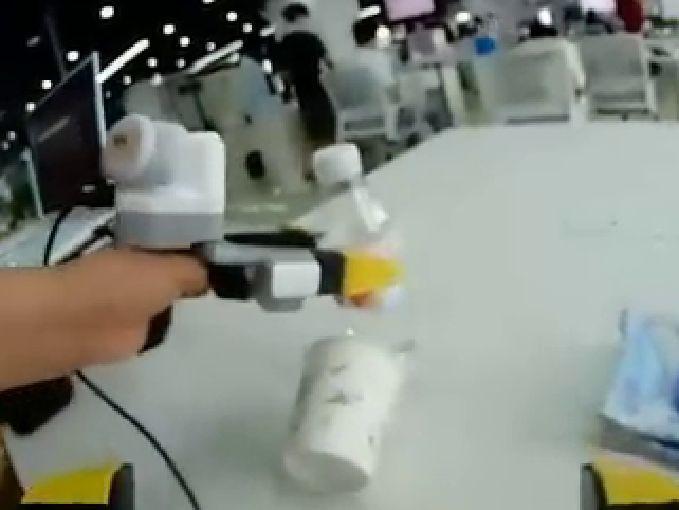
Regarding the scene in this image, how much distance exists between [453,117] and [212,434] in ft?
12.067

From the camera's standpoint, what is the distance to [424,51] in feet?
10.912

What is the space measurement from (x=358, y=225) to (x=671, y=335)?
24.1 centimetres

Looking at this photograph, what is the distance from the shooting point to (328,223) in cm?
31.8

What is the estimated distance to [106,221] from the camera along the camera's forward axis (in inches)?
22.87

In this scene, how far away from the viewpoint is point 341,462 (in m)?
0.231

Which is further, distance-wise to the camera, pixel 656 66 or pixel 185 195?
pixel 656 66

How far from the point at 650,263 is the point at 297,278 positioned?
0.350 meters

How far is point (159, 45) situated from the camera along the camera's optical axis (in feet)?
14.832

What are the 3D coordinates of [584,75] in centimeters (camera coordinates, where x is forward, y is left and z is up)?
(246.0, -158.8, 119.7)

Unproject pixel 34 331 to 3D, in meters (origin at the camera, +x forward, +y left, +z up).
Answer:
(0.203, 0.167, -0.040)

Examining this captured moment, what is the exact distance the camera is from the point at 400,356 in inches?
14.45

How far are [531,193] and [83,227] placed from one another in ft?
2.153

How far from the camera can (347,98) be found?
9.744 feet

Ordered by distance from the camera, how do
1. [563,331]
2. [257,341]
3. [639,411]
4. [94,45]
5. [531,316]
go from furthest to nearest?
[94,45], [257,341], [531,316], [563,331], [639,411]

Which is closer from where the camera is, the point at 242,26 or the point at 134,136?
the point at 134,136

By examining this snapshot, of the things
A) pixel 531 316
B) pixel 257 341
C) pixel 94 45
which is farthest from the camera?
pixel 94 45

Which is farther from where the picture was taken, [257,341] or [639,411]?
[257,341]

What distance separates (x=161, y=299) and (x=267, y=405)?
15.6 cm

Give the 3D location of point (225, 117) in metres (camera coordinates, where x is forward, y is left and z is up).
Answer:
(4.494, 1.205, 1.456)

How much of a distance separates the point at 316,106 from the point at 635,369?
3531mm

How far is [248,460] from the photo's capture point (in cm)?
30.0

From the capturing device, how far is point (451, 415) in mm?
289
